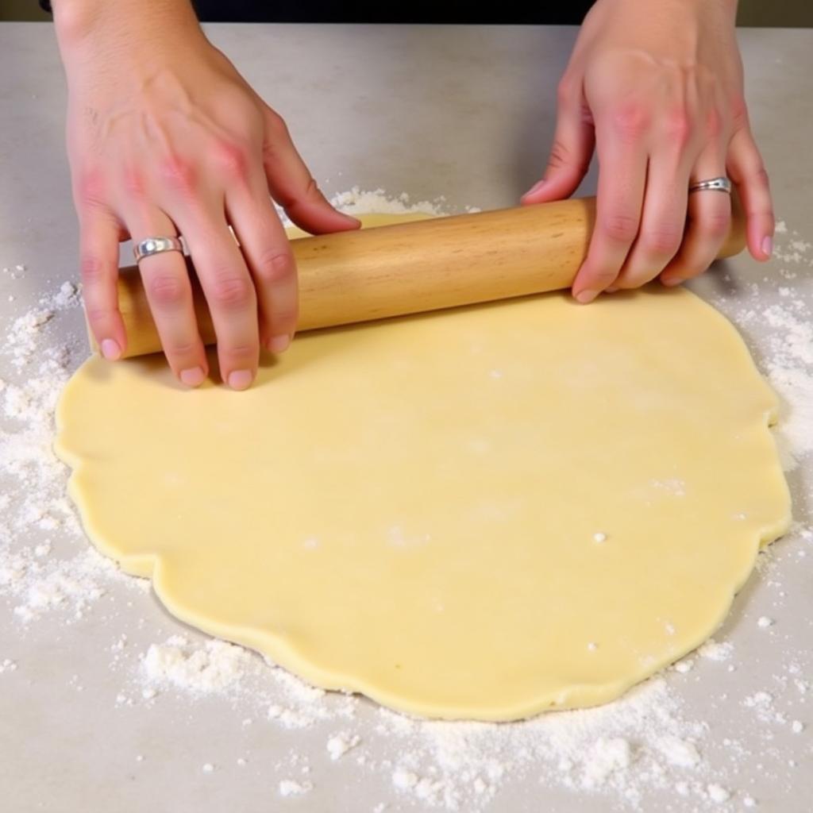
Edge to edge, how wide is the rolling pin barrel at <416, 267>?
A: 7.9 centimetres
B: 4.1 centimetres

B

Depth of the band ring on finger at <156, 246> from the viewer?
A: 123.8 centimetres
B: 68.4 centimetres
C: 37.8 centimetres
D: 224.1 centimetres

B

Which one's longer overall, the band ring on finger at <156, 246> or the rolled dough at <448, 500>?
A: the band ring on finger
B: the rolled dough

B

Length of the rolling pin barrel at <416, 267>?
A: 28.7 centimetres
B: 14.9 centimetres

A

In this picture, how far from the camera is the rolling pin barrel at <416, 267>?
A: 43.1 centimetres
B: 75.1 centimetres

B

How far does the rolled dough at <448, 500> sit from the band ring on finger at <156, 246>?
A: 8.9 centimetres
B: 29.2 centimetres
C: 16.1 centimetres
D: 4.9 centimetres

C

